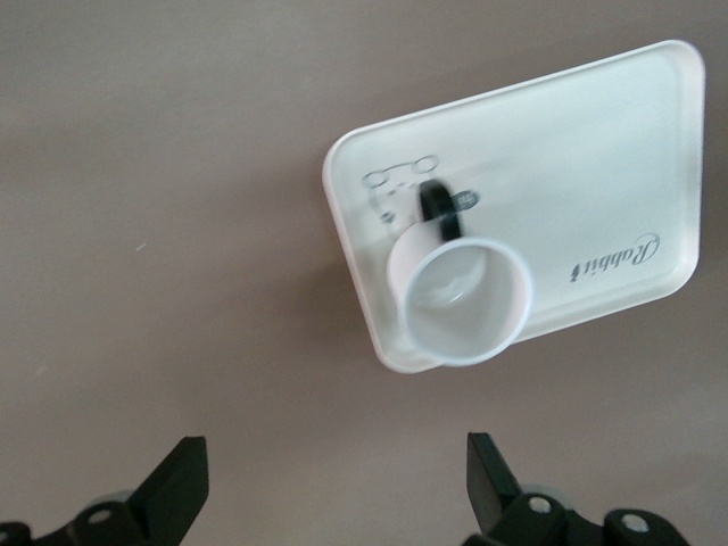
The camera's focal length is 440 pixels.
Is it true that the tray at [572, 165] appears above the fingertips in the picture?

Yes.

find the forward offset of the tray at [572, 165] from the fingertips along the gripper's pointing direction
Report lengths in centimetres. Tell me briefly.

21.4cm.

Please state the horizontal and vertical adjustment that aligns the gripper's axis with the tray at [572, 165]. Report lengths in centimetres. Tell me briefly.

It's 18.1cm right and 13.8cm up in the gripper's frame.

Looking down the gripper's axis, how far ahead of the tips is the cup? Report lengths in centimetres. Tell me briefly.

23.2cm.

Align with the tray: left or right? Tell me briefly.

The answer is right.

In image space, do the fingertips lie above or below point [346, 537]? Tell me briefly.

In the photo, the fingertips are above point [346, 537].

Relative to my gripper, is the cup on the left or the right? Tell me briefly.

Hmm, right.

